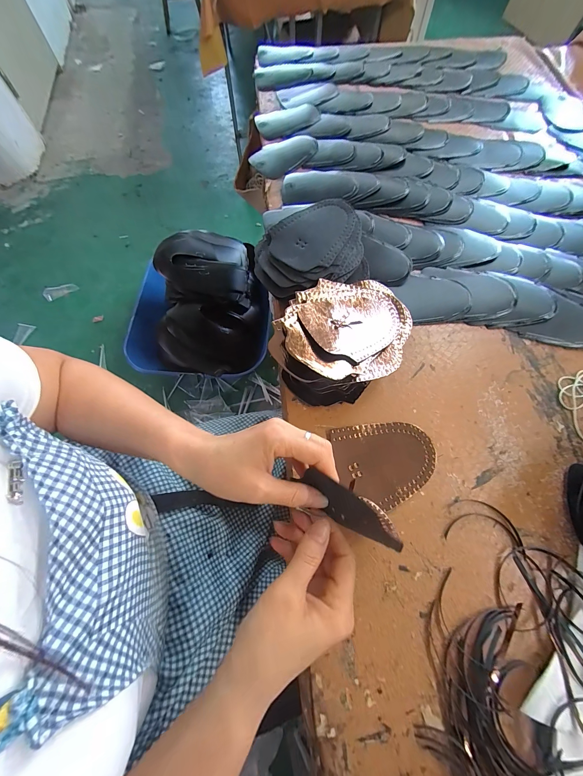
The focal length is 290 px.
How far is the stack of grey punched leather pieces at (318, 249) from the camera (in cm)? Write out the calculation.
Edge pixels: (254, 263), (362, 236)
Physical span ~ 16.2 cm
Span in the image = sqrt((362 - 254)**2 + (263 - 236)**2) = 111 px
Distance from the camera = focal length * physical span / span in the image = 290 * 16.2 / 111 = 42.3 cm
